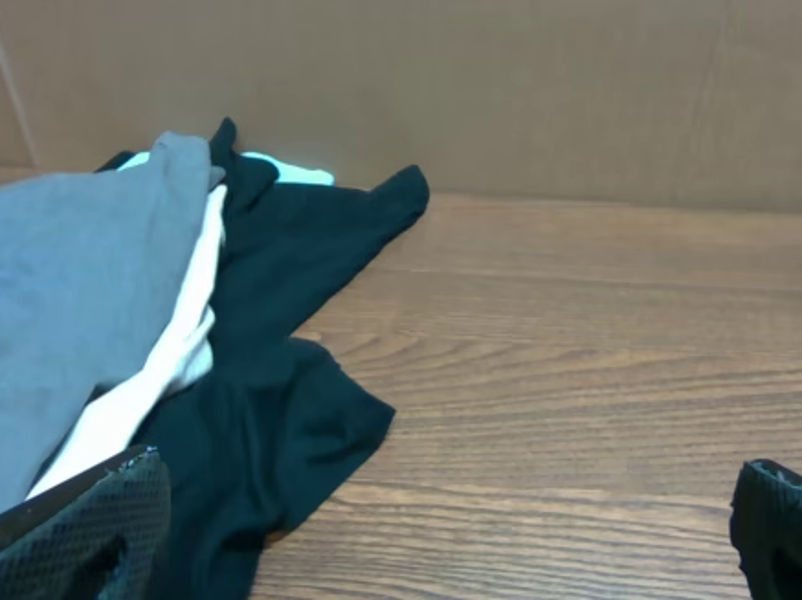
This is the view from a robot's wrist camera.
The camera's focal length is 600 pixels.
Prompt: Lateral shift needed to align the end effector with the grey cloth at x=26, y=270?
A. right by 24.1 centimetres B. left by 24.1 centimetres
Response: B.

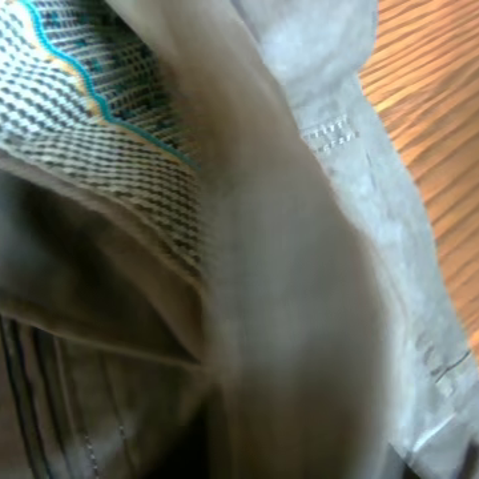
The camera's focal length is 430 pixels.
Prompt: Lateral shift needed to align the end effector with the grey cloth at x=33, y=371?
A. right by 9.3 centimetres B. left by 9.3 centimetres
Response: B.

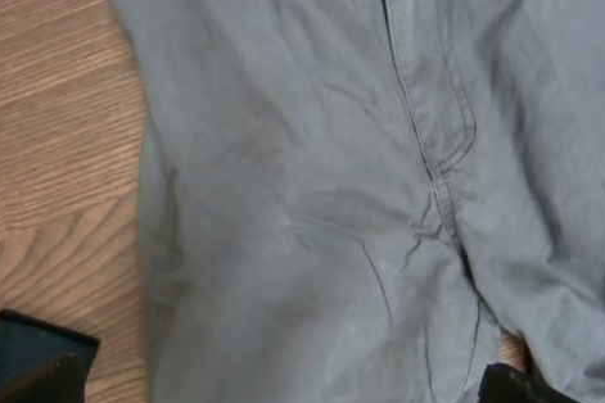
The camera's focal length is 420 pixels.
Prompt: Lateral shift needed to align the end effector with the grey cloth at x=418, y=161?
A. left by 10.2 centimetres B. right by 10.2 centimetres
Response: B.

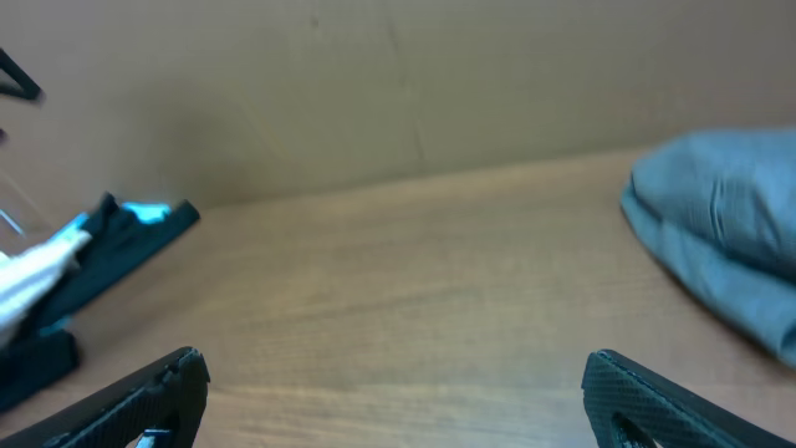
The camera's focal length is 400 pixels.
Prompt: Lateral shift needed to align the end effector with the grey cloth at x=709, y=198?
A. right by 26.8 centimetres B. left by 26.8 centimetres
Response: A.

